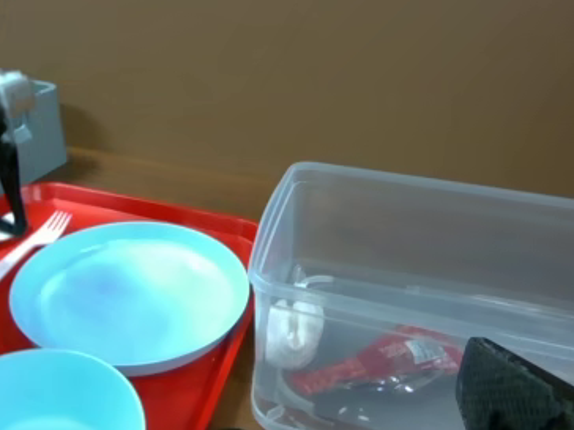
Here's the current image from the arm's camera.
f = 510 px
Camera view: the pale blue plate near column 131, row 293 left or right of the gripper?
Left.
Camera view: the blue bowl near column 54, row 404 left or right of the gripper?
Left.
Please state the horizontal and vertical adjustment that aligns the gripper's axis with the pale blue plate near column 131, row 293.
0.067m to the left; 0.189m down.
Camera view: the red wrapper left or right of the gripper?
Right.
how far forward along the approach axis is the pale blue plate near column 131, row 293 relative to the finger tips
Around 0.264m.
